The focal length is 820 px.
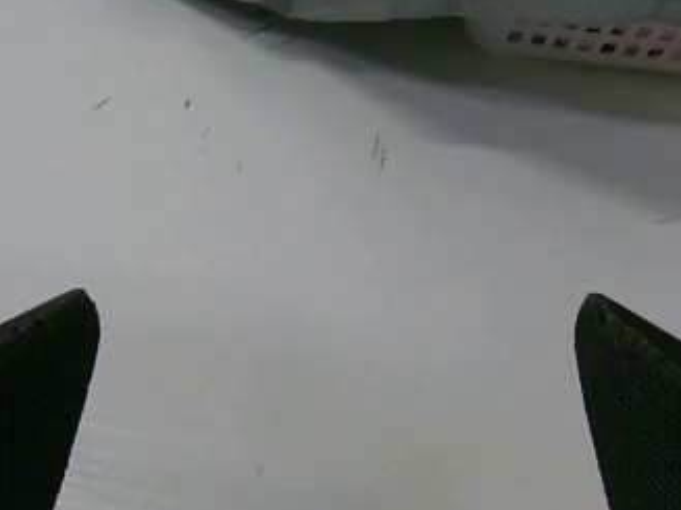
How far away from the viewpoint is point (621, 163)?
0.341m

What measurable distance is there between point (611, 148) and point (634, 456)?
252mm

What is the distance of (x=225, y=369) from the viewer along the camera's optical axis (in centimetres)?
28.0

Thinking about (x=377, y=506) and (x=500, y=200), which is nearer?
(x=377, y=506)

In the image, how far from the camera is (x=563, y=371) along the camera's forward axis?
11.29 inches

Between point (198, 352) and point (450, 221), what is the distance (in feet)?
0.356

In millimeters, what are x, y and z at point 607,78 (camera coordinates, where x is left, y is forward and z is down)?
(-123, 370, -82)

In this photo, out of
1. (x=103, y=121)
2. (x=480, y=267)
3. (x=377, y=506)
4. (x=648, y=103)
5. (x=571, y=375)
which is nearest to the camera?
(x=377, y=506)

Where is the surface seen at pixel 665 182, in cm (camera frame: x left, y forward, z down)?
(-13.7, 33.8, -3.1)

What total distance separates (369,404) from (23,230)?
14.3 cm

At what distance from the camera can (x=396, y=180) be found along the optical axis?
32.8cm

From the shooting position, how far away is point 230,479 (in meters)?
0.260

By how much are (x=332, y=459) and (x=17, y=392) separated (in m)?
0.159

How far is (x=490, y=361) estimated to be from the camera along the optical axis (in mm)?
287

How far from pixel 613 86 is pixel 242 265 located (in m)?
0.191

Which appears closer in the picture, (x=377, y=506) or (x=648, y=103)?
(x=377, y=506)

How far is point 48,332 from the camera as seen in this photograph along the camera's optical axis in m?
0.130

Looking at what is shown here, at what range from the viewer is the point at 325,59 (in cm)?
36.3

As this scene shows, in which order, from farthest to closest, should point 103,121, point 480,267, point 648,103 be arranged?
1. point 648,103
2. point 103,121
3. point 480,267

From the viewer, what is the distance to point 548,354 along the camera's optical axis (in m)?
0.290

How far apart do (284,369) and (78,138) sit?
0.132 meters

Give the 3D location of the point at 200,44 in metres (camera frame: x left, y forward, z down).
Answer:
(0.062, 0.364, -0.094)

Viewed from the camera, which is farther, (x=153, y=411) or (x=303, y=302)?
(x=303, y=302)
